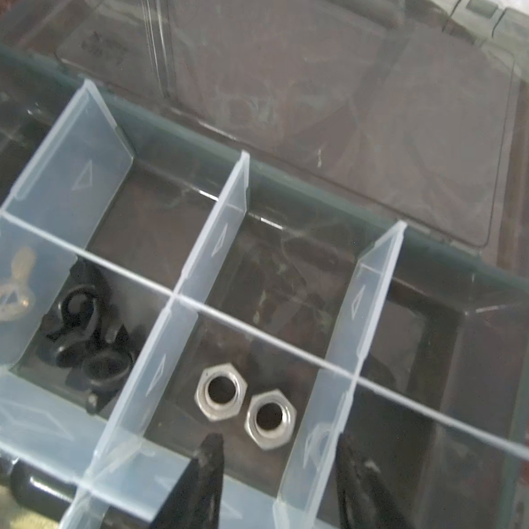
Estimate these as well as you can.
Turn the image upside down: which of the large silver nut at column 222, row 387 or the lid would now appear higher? the large silver nut
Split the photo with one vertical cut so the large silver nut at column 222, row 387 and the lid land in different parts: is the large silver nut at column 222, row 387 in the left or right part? left
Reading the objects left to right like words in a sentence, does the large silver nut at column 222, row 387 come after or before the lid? before
